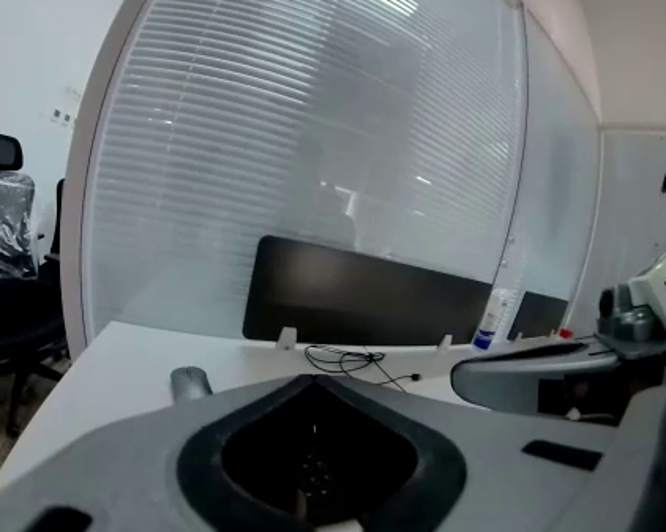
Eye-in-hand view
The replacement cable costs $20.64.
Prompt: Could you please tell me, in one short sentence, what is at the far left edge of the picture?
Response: It is a black office chair with clear plastic on its backrest.

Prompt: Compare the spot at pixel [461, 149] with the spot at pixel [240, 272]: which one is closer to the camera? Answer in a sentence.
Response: Looking at the spot at pixel [461, 149] and the spot at pixel [240, 272], the camera sits closer to the spot at pixel [240, 272].

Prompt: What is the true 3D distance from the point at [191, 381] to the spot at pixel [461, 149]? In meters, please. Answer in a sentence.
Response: Measured in 3D, the distance from the point at [191, 381] to the spot at pixel [461, 149] is 0.880 m.

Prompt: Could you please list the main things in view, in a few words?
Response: Monitor, cables, desk, bottle, office chair, blinds

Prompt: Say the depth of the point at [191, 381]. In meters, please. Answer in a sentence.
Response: By my estimate, the point at [191, 381] is 0.326 m from the camera.

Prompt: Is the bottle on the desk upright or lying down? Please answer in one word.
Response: Upright

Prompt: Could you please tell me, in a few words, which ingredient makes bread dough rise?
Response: Yeast

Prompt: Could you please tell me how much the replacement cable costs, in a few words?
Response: $20.64

